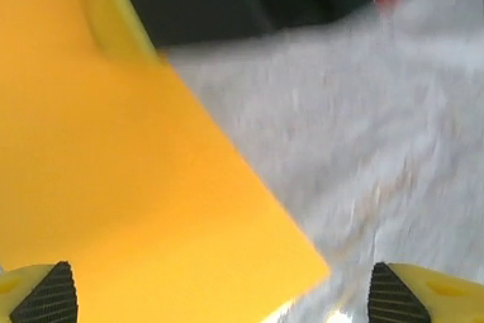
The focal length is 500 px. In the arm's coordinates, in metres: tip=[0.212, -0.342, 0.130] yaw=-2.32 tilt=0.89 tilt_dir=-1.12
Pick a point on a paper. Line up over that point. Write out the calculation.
Paper: pixel (72, 155)
Spot straight below the gripper: (105, 292)
Gap right in the image ≈ -0.019 m
Gap up in the image ≈ 0.051 m
Image right, in the arm's axes = (cos(yaw), sin(yaw)) = (cos(-2.32), sin(-2.32)) = (-0.681, -0.732)
Image up, in the arm's axes = (-sin(yaw), cos(yaw)) = (0.732, -0.681)
Move = gap right × image right + gap up × image up = -0.019 × (-0.681, -0.732) + 0.051 × (0.732, -0.681) = (0.050, -0.021) m
Target = tip + move = (0.212, -0.342) + (0.050, -0.021) = (0.262, -0.363) m
Length of the move = √(0.050² + (-0.021)²) = 0.054 m
Lined up to begin with (within 0.02 m)? 0.054 ≥ 0.02, so no
